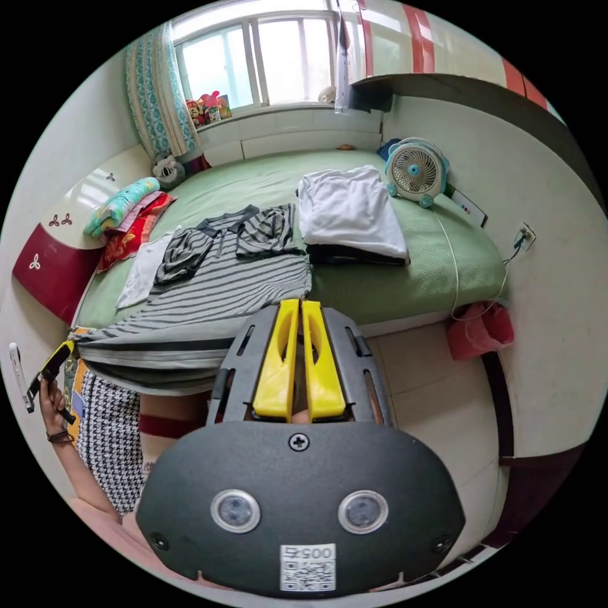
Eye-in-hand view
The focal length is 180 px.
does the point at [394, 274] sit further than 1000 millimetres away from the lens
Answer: no
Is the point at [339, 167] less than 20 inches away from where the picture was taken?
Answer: no
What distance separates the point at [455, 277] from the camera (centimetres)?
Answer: About 42 centimetres from the camera.
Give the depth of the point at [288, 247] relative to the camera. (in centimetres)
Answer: That's 48 centimetres.
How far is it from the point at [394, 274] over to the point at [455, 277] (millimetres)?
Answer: Estimated: 220 millimetres.
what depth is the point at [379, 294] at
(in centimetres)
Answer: The camera is 43 centimetres from the point at [379, 294].
